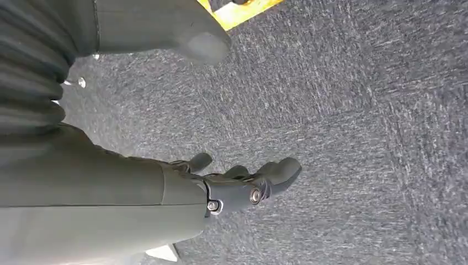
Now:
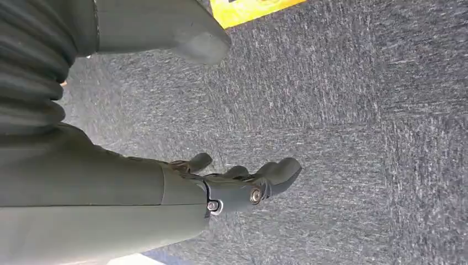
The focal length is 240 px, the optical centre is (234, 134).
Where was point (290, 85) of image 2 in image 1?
[282, 83]
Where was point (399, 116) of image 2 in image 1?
[394, 96]
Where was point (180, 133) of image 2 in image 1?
[180, 148]
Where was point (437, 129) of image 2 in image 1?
[435, 103]
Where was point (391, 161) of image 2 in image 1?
[395, 143]
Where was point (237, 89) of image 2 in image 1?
[231, 95]
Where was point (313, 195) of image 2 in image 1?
[322, 191]
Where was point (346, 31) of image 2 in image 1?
[328, 22]
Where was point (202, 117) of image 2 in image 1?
[200, 129]
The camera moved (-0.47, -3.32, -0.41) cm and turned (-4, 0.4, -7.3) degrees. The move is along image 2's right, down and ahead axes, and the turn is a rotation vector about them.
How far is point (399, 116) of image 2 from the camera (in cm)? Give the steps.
In image 1: (394, 96)
Lens distortion: small
Without the rotation = (394, 96) rotated by (4, -0.4, 7.3) degrees = (398, 100)
Shift in y = 100 − 116 = -16 px
Pixels from centre = 100 − 134 = -34 px
Depth = (focal length × move down − pixels from centre × move ahead) ÷ shift = (240 × (-3.32) − (-34) × (-0.41)) ÷ (-16) = (-796.8 − 13.94) ÷ (-16) = -810.74 ÷ (-16) = 50.7 cm
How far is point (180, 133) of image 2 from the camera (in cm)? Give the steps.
In image 1: (180, 148)
Lens distortion: small
Without the rotation = (180, 148) rotated by (4, -0.4, 7.3) degrees = (178, 124)
Shift in y = 124 − 133 = -9 px, too small to triangulate
Estimated depth ≈ 90.9 cm
